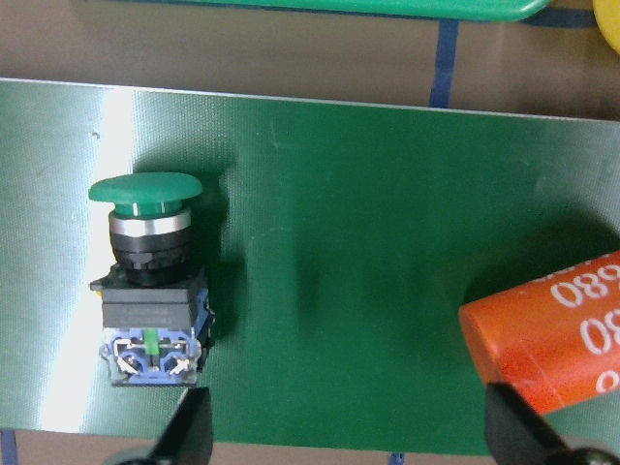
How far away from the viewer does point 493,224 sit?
About 0.180 m
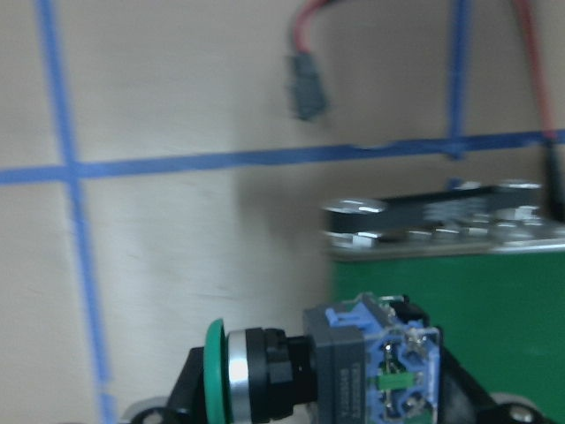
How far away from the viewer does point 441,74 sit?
About 0.252 m
